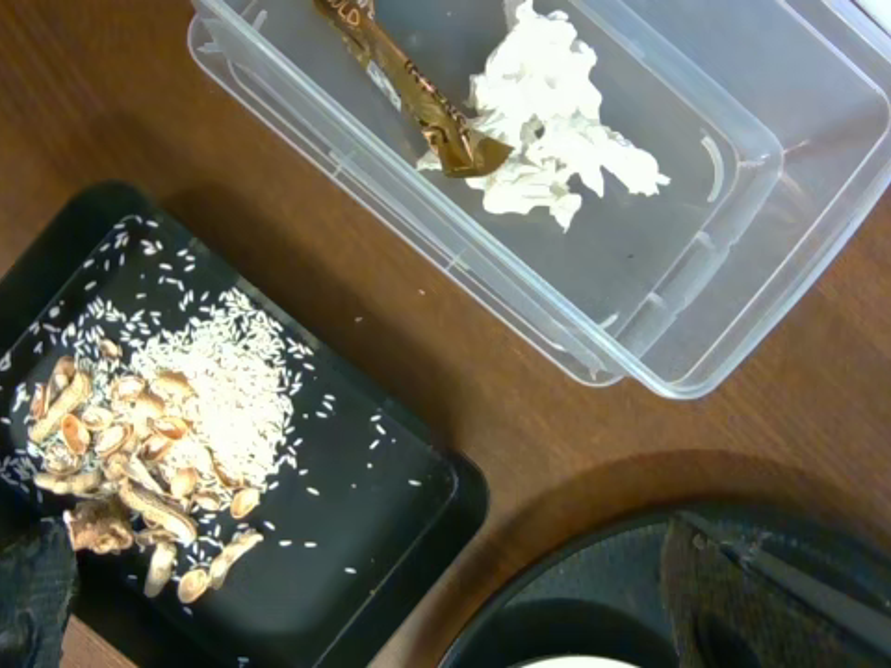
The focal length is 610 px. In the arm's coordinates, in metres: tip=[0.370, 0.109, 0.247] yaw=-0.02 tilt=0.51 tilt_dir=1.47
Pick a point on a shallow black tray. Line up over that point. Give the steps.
Shallow black tray: at (299, 613)
Spot straight below the gripper: (350, 420)
Offset right in the image: about -0.028 m
Offset up in the image: about -0.111 m
Image right, in the arm's axes = (cos(yaw), sin(yaw)) = (cos(-0.02), sin(-0.02)) = (1.000, -0.020)
Image up, in the arm's axes = (-sin(yaw), cos(yaw)) = (0.020, 1.000)
Move = offset right * image right + offset up * image up = -0.028 * (1.000, -0.020) + (-0.111) * (0.020, 1.000) = (-0.030, -0.110) m
New position = tip + move = (0.370, 0.109) + (-0.030, -0.110) = (0.340, -0.001) m
Length of the move = sqrt((-0.030)^2 + (-0.110)^2) = 0.114 m
Lined up before moving (within 0.02 m)? 0.114 >= 0.02, so no
